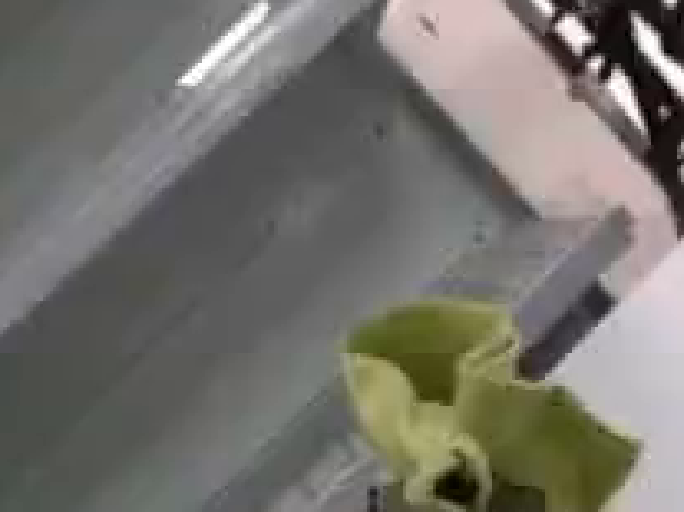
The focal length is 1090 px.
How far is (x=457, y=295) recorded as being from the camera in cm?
131.4

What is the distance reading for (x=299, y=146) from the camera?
1419 mm

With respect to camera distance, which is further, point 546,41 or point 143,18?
point 143,18

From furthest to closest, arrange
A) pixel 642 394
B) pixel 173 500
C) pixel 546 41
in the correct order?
pixel 173 500 > pixel 546 41 > pixel 642 394

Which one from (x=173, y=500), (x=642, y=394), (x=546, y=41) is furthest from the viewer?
(x=173, y=500)

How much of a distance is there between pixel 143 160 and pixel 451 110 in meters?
0.540

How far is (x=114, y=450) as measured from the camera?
137.1 centimetres

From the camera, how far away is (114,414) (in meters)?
1.373

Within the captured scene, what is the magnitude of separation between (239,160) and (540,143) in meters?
0.398

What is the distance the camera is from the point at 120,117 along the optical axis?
4.692 feet

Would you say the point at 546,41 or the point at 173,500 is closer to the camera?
the point at 546,41

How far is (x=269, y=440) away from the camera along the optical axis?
1395mm

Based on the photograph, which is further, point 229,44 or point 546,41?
point 229,44

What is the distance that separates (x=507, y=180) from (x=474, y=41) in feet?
0.648

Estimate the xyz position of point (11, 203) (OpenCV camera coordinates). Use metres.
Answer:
(-0.418, -0.068, 1.404)

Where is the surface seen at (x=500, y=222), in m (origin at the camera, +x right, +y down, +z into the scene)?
(0.211, -0.045, 1.441)

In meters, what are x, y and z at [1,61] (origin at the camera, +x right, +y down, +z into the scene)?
(-0.436, -0.251, 1.415)

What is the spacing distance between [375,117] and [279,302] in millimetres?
273

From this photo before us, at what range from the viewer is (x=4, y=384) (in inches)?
53.54

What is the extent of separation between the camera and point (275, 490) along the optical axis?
122.4 centimetres

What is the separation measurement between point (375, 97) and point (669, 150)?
1.267ft

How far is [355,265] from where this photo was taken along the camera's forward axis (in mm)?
1420

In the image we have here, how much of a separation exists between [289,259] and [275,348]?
0.115 metres
